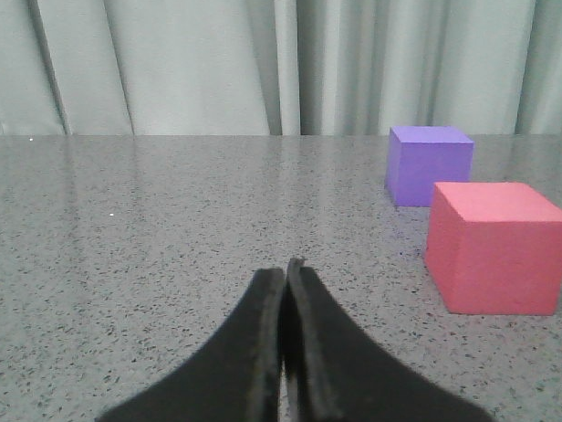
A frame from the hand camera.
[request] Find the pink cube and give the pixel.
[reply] (494, 247)
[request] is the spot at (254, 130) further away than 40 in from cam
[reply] No.
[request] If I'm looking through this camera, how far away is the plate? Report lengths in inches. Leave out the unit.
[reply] No plate visible.
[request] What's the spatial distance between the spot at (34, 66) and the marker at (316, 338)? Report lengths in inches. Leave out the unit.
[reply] Not visible.
